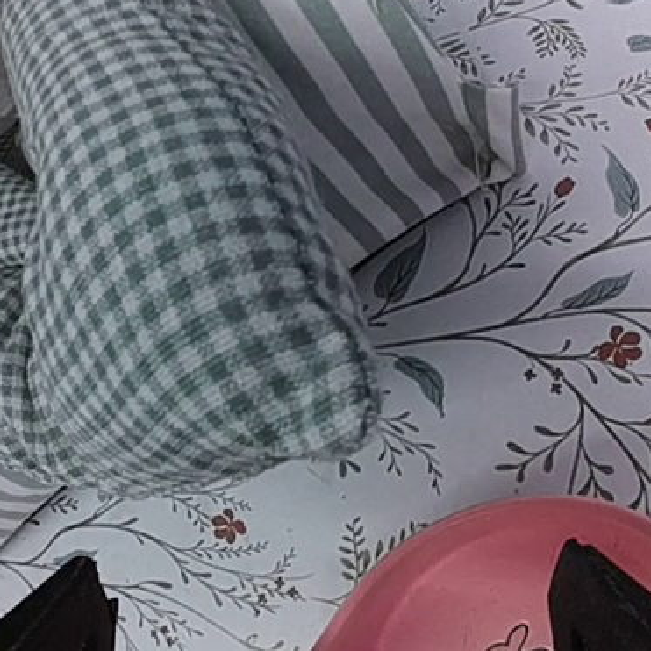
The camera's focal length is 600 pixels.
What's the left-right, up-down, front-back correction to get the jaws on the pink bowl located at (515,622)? About 60 mm right, 81 mm down and 40 mm forward.
